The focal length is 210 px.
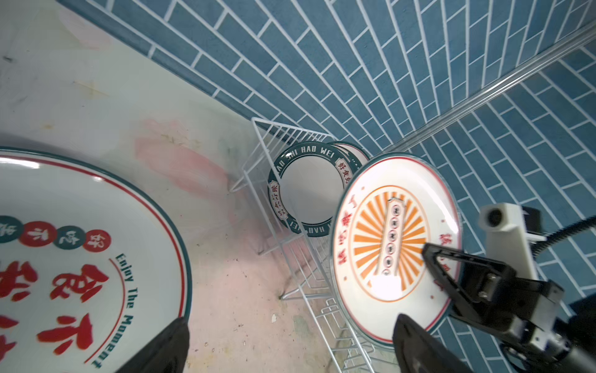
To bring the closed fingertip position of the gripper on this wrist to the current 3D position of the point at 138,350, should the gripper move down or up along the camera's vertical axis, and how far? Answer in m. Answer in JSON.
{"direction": "down", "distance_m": 0.057}

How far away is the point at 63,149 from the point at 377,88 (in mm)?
626

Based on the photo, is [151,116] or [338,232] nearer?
[338,232]

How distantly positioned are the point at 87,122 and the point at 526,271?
0.484 metres

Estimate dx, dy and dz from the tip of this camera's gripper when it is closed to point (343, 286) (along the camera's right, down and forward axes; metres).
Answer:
(0.046, 0.014, 0.082)

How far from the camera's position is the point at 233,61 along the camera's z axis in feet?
1.353

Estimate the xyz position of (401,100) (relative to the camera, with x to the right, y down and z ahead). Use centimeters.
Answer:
(33.4, -28.8, 62.3)

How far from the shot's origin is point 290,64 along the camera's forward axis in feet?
1.452

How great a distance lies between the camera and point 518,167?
610 mm

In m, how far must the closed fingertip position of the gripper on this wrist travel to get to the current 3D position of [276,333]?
0.253

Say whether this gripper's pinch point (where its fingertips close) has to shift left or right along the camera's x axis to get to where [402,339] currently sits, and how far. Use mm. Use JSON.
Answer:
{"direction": "right", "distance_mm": 50}

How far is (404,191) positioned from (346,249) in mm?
86

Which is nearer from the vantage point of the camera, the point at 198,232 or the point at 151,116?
the point at 198,232

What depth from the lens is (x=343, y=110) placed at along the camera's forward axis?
594 millimetres

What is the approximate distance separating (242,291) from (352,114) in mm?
549

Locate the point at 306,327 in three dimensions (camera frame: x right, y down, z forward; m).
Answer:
(0.028, 0.199, 0.362)

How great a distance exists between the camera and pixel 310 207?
0.401 m

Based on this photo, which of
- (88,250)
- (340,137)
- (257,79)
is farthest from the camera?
(340,137)

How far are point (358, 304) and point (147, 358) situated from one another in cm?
16.2

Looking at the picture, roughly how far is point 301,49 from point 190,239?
0.397 meters

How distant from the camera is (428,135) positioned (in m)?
0.761

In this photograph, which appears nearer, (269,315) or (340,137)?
(269,315)

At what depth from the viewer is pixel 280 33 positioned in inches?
15.28

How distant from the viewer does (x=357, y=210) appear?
18.6 centimetres

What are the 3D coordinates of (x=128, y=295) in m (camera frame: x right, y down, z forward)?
(-0.137, 0.072, 0.178)

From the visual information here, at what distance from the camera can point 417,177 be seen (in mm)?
212

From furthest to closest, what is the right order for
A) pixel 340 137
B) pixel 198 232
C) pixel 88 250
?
1. pixel 340 137
2. pixel 198 232
3. pixel 88 250
